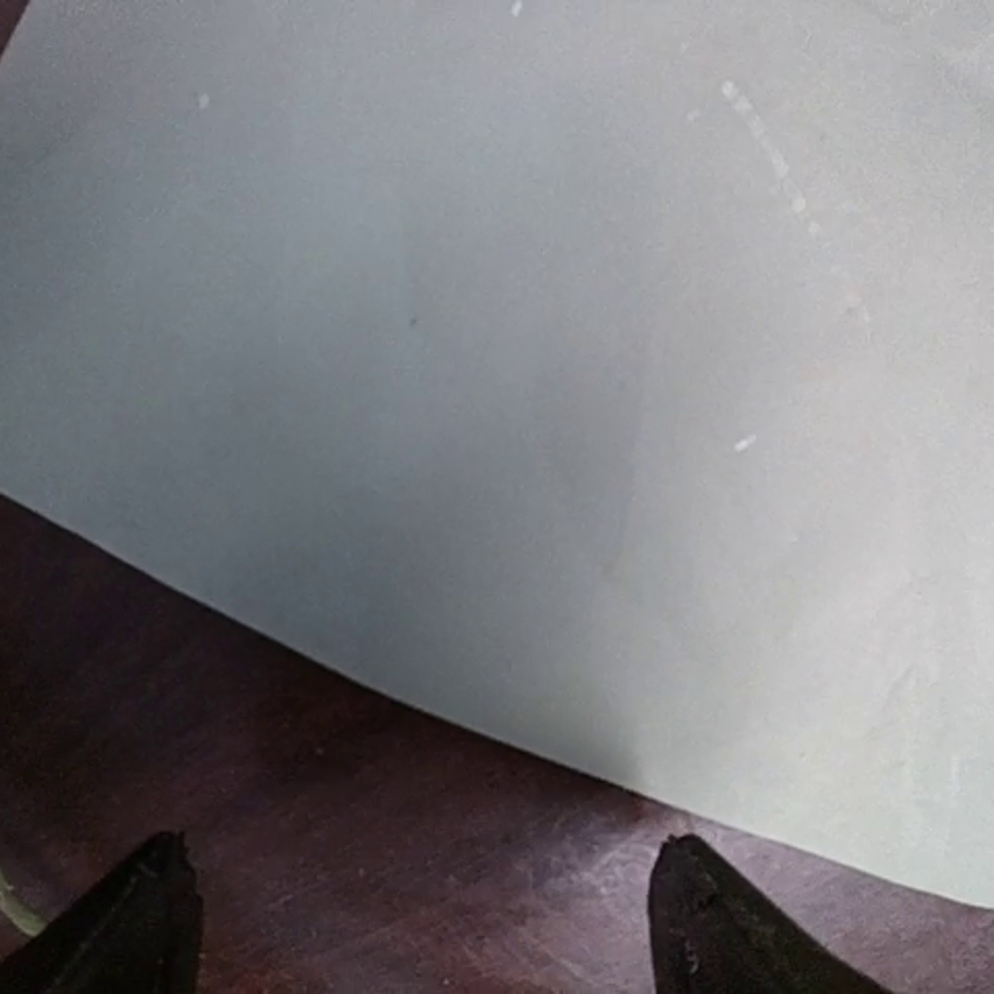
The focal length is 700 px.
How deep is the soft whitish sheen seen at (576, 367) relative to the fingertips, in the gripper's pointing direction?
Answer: 2.9 cm
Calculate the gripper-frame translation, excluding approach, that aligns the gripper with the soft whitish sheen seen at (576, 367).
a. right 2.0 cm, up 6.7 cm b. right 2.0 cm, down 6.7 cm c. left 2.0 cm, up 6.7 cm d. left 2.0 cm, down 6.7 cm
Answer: a.
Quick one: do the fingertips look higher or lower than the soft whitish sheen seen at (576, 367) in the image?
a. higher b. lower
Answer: b.
